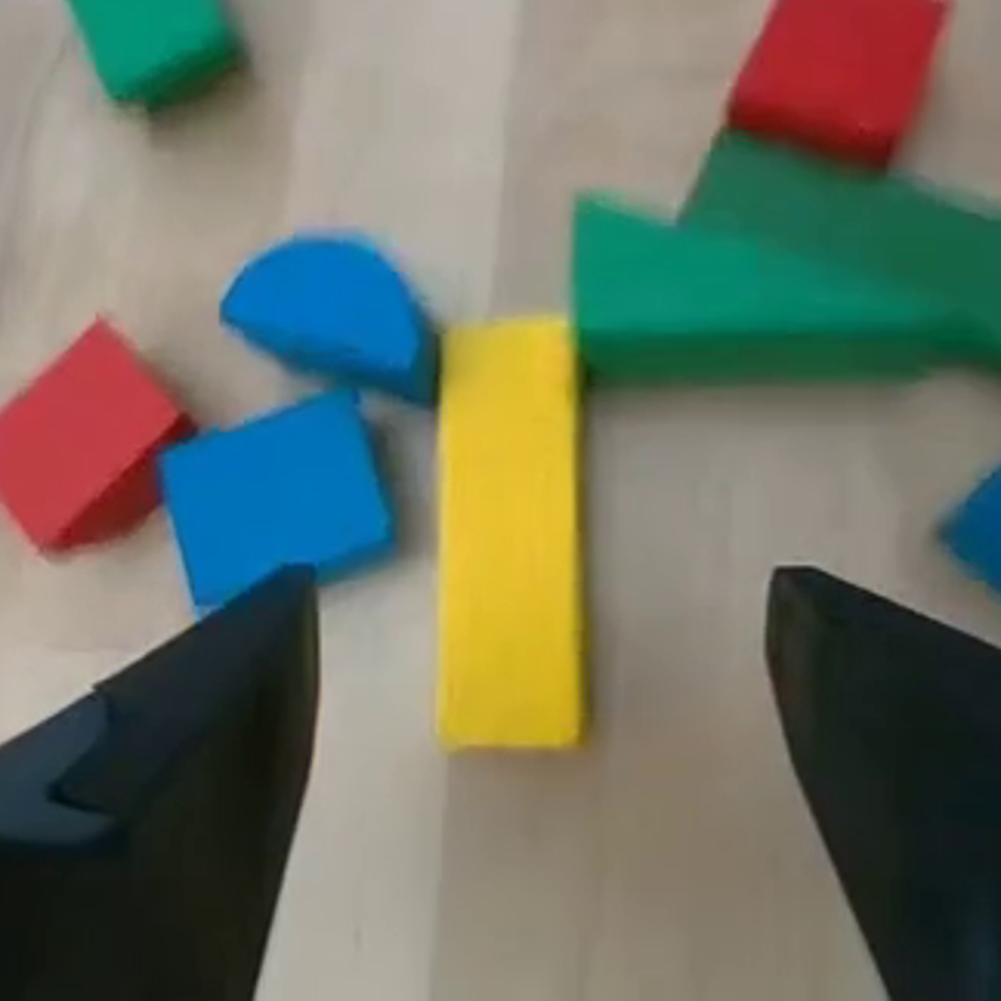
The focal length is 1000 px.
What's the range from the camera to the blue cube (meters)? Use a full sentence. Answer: From where the picture was taken, the blue cube is about 0.174 m away.
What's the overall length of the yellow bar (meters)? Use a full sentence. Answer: The object referred to as the yellow bar is roughly 0.073 m long.
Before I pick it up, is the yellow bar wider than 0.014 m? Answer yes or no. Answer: Yes
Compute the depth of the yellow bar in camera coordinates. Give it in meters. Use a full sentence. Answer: From where the picture was taken, the yellow bar is about 0.170 m away.
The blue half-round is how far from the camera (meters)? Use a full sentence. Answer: The z-distance from the camera to the blue half-round is 0.172 m.
